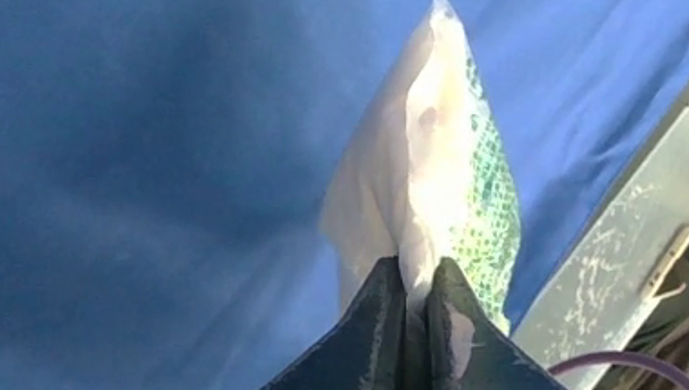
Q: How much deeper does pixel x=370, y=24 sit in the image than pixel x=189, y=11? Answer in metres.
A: 0.041
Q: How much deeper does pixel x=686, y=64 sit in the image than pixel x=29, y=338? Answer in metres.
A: 0.200
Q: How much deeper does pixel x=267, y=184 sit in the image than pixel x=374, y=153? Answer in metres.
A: 0.052
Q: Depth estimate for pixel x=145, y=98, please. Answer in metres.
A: 0.150
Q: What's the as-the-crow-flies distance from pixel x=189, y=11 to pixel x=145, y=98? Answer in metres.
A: 0.018
